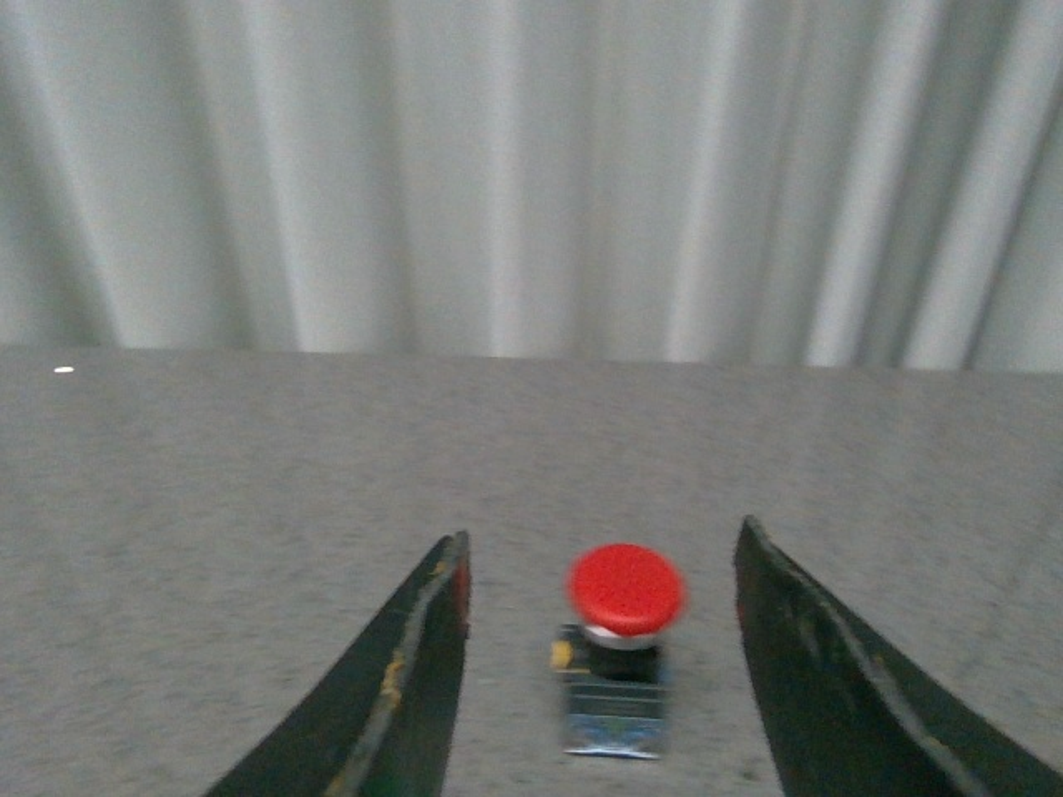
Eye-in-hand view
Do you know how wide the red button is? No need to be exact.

37 mm

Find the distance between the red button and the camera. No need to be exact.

214 mm

